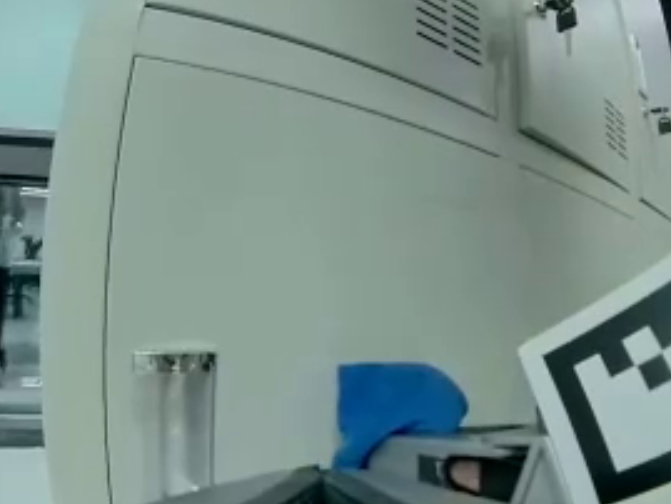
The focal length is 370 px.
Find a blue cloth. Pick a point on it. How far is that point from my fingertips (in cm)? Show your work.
Where the fingertips would meet: at (345, 454), depth ~ 11.0 cm
Blue cloth: at (385, 397), depth ~ 20.3 cm
Forward = object depth - fingertip depth = 20.3 - 11.0 = 9.3 cm
Right of the fingertips ~ 2.9 cm
Down from the fingertips ~ 1.2 cm
Total distance = sqrt(forward**2 + right**2 + down**2) = sqrt(9.3**2 + 2.9**2 + 1.2**2) = 9.8 cm
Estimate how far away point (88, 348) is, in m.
0.16
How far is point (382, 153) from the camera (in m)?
0.23
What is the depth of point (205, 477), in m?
0.19
